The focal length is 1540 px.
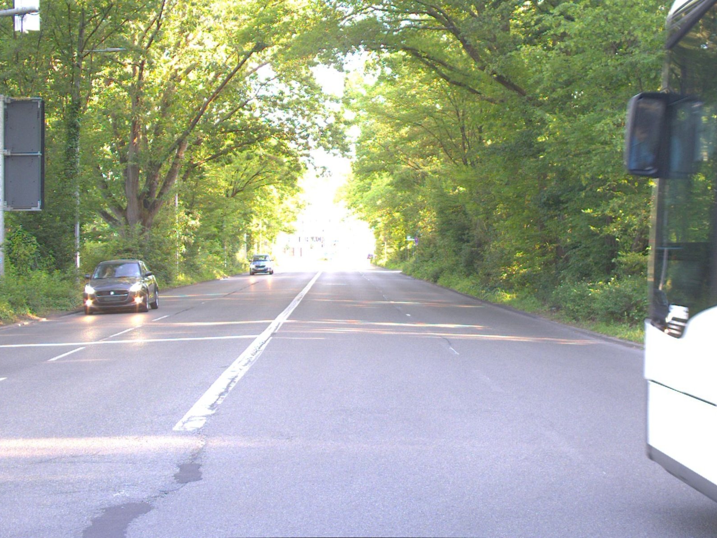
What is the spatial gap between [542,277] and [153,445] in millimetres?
29943

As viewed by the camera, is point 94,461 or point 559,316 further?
point 559,316

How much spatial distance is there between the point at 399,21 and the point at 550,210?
8.66 metres

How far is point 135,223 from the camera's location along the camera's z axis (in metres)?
68.4

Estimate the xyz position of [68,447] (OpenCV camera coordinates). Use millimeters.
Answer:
(-2268, 1389, 11994)

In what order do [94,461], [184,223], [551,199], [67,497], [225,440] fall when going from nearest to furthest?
1. [67,497]
2. [94,461]
3. [225,440]
4. [551,199]
5. [184,223]

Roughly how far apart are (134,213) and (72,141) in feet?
65.2

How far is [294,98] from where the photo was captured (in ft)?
262

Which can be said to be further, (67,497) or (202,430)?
(202,430)

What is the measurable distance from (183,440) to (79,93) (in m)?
37.5

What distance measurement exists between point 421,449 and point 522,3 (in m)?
26.6

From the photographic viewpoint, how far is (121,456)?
11.4m

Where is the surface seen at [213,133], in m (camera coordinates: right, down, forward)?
(-7.49, -6.93, 79.06)

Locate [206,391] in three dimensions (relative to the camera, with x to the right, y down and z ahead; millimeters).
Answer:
(-1615, 1291, 16280)

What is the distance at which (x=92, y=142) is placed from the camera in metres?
50.8

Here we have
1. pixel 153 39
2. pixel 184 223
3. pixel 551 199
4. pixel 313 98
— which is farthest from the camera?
pixel 313 98

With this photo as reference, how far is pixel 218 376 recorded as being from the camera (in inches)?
715

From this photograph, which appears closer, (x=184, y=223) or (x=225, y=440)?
(x=225, y=440)

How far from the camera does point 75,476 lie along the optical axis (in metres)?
10.3

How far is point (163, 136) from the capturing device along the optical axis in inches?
2674

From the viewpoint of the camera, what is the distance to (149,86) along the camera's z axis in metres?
64.3

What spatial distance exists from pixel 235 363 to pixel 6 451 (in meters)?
8.51

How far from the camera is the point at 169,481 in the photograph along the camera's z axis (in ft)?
33.3
